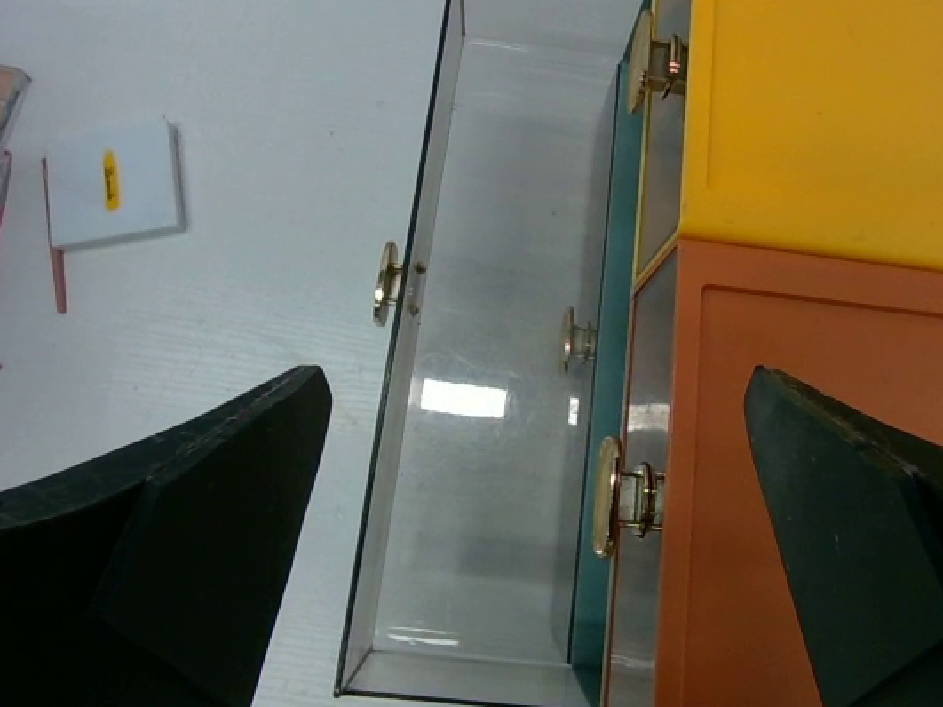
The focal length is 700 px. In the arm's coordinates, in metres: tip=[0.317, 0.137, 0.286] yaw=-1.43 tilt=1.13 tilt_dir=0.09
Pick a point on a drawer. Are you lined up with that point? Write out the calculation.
Drawer: at (890, 82)
Where the gripper would land if it went straight down: (492, 443)
Offset right in the image ≈ 0.131 m
Offset up in the image ≈ 0.114 m
Image right, in the arm's axes = (cos(yaw), sin(yaw)) = (cos(-1.43), sin(-1.43)) = (0.140, -0.990)
Image up, in the arm's axes = (-sin(yaw), cos(yaw)) = (0.990, 0.140)
Move = offset right × image right + offset up × image up = 0.131 × (0.140, -0.990) + 0.114 × (0.990, 0.140) = (0.131, -0.114) m
Target = tip + move = (0.317, 0.137) + (0.131, -0.114) = (0.448, 0.023) m
Distance to move = √(0.131² + (-0.114)²) = 0.174 m
Lined up (within 0.02 m)? 0.174 ≥ 0.02, so no
